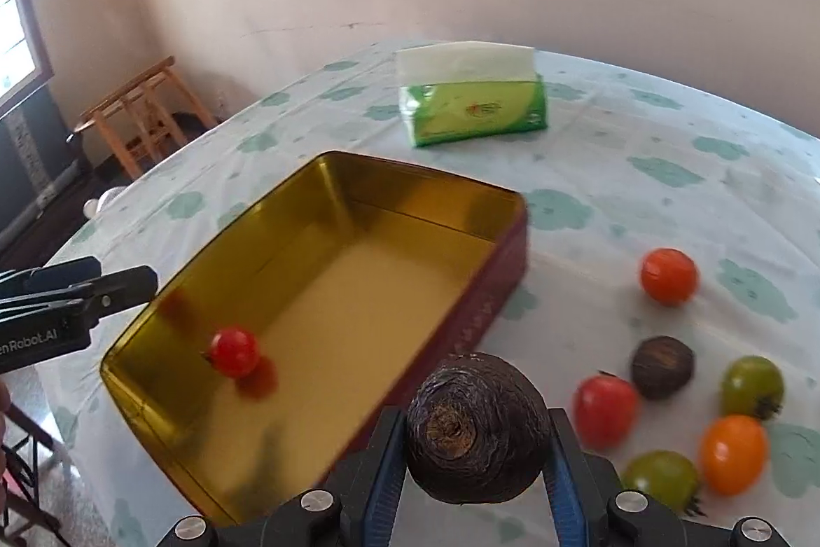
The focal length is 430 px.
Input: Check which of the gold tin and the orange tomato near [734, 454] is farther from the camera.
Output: Looks like the gold tin.
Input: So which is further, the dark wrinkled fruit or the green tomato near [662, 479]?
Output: The green tomato is farther.
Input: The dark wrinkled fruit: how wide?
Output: That'd be about 37mm.
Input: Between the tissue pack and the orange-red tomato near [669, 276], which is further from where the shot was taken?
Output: The tissue pack, I'd say.
